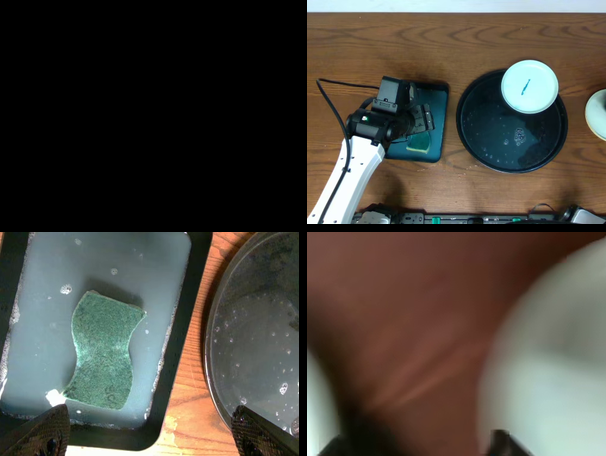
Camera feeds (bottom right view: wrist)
Between point (355, 247) and point (498, 238), which is further from where the shot was taken? Answer in JSON.

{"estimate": "point (355, 247)"}

From where this photo was taken, how far away is point (451, 312), in centimeters? Answer in JSON.

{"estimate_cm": 25.1}

What distance is point (554, 418) from the camera at, in centimeters? Answer in JSON.

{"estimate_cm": 21.7}

I want to know how far point (496, 391) is from the camera. (Unit: centimeters) Answer in JSON.

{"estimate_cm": 23.2}

Tell me if point (516, 276) is nearer to the camera than 59 cm. Answer in JSON.

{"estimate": true}

If I'm looking through this camera, how far away is point (565, 259), in centimeters? Answer in JSON.

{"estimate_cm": 23.3}

Find the real distance, not the image one, between point (496, 391) and point (516, 276). (Unit: centimeters) Answer in JSON.

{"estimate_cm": 7.0}

